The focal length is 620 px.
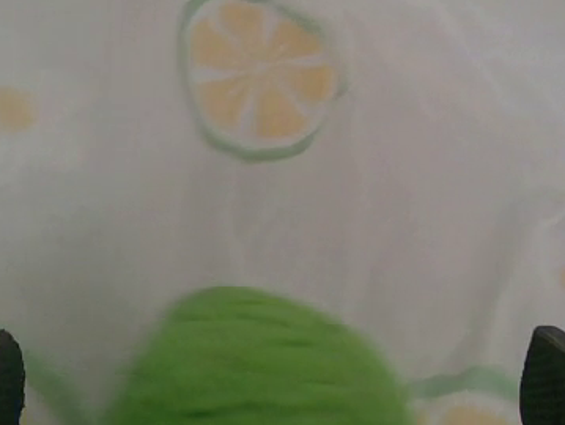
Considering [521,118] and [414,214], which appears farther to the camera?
[521,118]

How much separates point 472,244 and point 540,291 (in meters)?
0.04

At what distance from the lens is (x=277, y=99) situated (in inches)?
9.69

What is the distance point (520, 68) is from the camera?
36.3cm

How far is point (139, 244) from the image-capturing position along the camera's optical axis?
0.609 feet

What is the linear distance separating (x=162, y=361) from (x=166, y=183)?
2.27 inches

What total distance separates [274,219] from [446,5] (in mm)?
214

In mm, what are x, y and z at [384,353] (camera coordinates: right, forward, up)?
(34, 211, -46)

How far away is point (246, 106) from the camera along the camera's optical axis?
0.24 meters

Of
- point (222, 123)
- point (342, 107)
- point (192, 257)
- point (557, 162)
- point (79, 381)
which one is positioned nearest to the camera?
point (79, 381)

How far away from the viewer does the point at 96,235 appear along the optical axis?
0.591ft

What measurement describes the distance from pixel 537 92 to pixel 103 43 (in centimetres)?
25.8

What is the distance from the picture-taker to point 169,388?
0.558 ft

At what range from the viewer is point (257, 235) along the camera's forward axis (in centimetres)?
20.9

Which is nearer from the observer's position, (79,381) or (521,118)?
(79,381)

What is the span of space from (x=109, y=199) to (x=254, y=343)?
6.2 cm

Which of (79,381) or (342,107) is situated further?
(342,107)

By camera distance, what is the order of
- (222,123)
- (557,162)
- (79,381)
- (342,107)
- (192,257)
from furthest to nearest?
(557,162), (342,107), (222,123), (192,257), (79,381)

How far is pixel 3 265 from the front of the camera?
0.16 metres

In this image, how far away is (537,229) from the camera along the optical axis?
0.29 meters

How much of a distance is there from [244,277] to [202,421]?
0.05m

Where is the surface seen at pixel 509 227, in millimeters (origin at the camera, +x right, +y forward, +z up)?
(101, 280, -6)

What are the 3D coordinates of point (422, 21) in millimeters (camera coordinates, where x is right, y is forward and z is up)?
(78, 335, 106)
